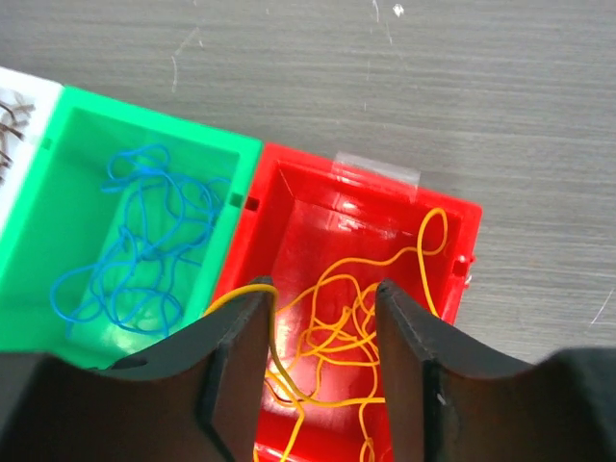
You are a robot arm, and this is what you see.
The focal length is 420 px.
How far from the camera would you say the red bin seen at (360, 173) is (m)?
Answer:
0.215 m
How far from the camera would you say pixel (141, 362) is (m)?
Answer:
0.074 m
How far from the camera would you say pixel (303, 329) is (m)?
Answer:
0.280 m
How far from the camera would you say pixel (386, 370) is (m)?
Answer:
0.116 m
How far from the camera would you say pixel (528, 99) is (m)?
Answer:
0.294 m
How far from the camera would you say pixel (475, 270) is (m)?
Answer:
0.278 m
